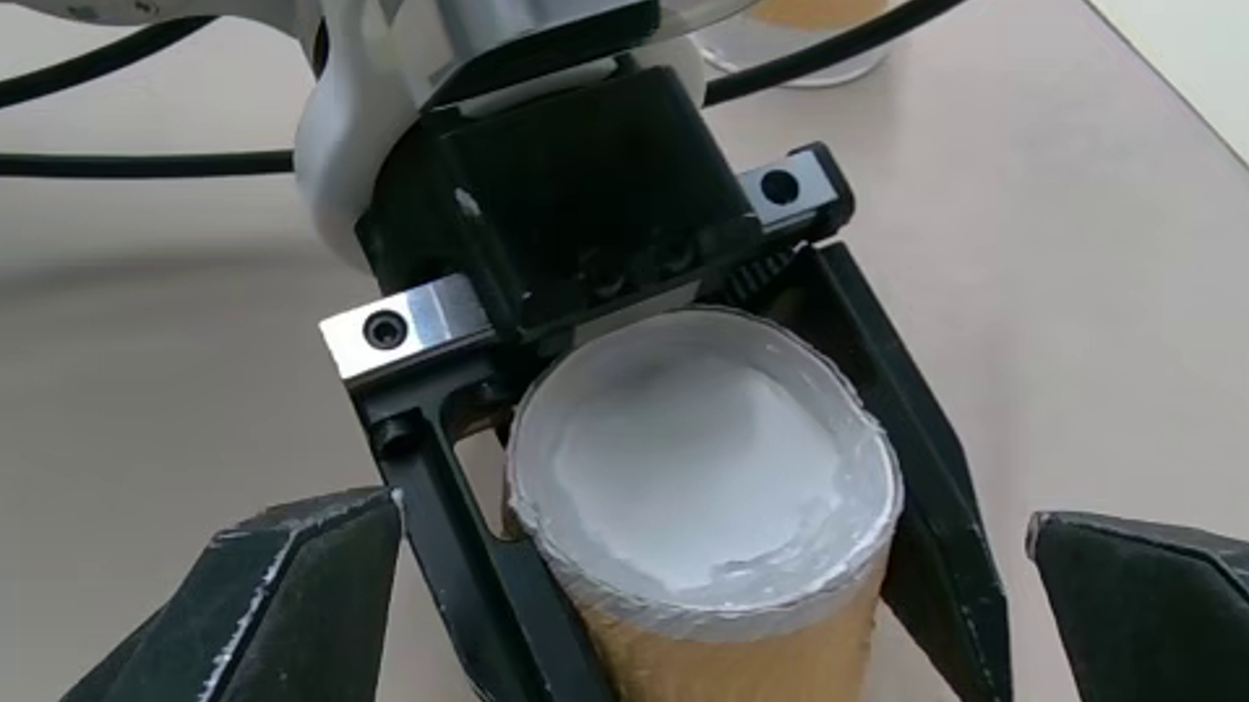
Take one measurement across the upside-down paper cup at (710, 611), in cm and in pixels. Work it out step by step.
Real span ≈ 4.0 cm
Endpoints: (603, 658), (892, 532)
Span in the image = √((892 - 603)² + (658 - 532)²) = 315 px
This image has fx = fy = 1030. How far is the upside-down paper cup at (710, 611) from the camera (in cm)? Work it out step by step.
Depth = focal length · real span / span in the image = 1030 · 4.0 / 315 = 13.1 cm
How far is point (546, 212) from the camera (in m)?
0.135
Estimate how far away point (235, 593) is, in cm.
6.9
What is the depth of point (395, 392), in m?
0.138
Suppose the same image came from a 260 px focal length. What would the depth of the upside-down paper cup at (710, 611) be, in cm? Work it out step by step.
Depth = focal length · real span / span in the image = 260 · 4.0 / 315 = 3.3 cm
